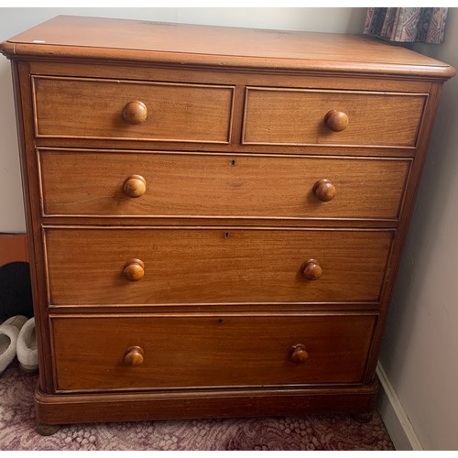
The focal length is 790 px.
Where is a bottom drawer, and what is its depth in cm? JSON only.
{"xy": [208, 349], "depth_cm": 231.3}
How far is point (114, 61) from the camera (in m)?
1.93
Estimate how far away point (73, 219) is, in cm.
208.4
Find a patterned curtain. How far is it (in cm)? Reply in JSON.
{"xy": [407, 24], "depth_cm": 225.1}
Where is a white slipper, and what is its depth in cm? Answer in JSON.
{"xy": [27, 348], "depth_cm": 256.1}
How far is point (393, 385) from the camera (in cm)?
253.0
